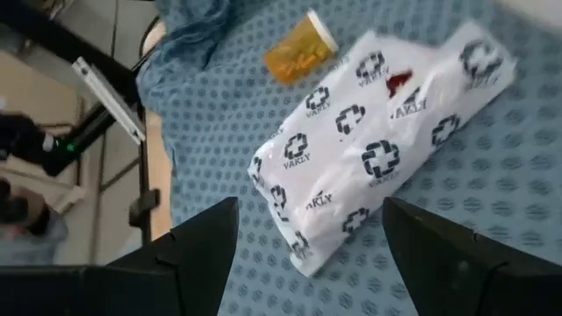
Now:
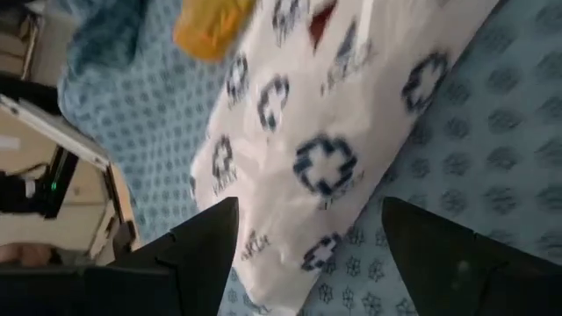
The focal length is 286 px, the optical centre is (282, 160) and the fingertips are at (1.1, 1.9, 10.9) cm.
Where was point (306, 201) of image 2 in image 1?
[363, 178]
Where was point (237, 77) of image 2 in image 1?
[318, 99]
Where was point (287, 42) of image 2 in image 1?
[368, 87]
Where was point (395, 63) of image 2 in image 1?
[435, 114]
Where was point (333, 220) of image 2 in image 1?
[371, 198]
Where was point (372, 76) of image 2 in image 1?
[421, 117]
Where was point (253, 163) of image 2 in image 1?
[326, 152]
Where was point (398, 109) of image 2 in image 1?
[427, 140]
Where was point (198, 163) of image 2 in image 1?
[267, 149]
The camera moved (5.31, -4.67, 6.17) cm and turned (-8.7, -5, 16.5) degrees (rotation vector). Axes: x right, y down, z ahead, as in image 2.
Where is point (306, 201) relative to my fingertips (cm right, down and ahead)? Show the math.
Same point in image 1: (363, 178)
Lens distortion: small
Without the rotation = (363, 178) rotated by (8.7, 5, -16.5) degrees = (387, 107)
Shift in y = 107 - 201 = -94 px
Pixels from centre = 107 - 160 = -53 px
Depth = (focal length * move down - pixels from centre * move ahead) / shift = (286 * (-4.67) - (-53) * 6.17) / (-94) = (-1335.62 - (-327.01)) / (-94) = -1008.61 / (-94) = 10.7 cm
Right of the camera = (x - centre x) * depth / focal length = (306 - 282) * 10.7 / 286 = 0.9 cm
Down from the camera = (y - centre y) * depth / focal length = (201 - 160) * 10.7 / 286 = 1.5 cm
Offset = (right, down, depth) - fingertips = (0.9, 1.5, 10.7) - (1.1, 1.9, 10.9) = (-0.2, -0.4, -0.2) cm
Between the fingers? yes
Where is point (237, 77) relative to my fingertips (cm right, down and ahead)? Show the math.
Same point in image 1: (318, 99)
Lens distortion: small
Without the rotation = (318, 99) rotated by (8.7, 5, -16.5) degrees = (319, 39)
Shift in x = 319 - 237 = 82 px
Pixels from centre = 319 - 282 = 37 px
Depth = (focal length * move right - pixels from centre * move ahead) / shift = (286 * 5.31 - 37 * 6.17) / 82 = (1518.66 - 228.29) / 82 = 1290.37 / 82 = 15.7 cm
Right of the camera = (x - centre x) * depth / focal length = (237 - 282) * 15.7 / 286 = -2.5 cm
Down from the camera = (y - centre y) * depth / focal length = (77 - 160) * 15.7 / 286 = -4.6 cm
Offset = (right, down, depth) - fingertips = (-2.5, -4.6, 15.7) - (1.1, 1.9, 10.9) = (-3.6, -6.5, 4.8) cm
Between the fingers? no
